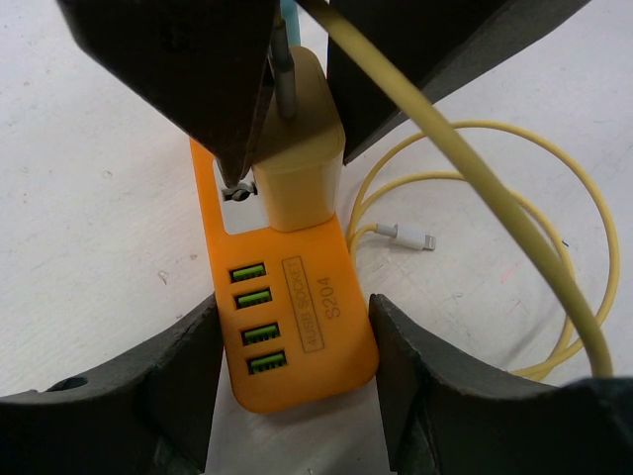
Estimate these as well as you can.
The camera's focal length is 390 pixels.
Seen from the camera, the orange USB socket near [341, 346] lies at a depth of 0.122 m.
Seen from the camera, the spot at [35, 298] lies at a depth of 0.162 m.
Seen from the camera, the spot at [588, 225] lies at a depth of 0.187 m.
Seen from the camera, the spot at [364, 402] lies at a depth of 0.148 m.
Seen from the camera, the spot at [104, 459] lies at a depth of 0.061 m.
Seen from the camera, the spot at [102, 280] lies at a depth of 0.166 m.
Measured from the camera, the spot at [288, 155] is 0.101 m away.
